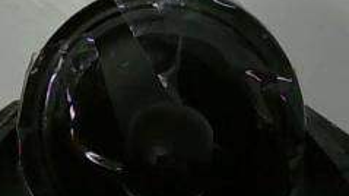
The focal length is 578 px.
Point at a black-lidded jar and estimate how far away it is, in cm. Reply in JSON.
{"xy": [161, 125], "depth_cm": 10.7}
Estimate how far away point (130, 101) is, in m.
0.112
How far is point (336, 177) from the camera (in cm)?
9.8
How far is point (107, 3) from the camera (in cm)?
12.1
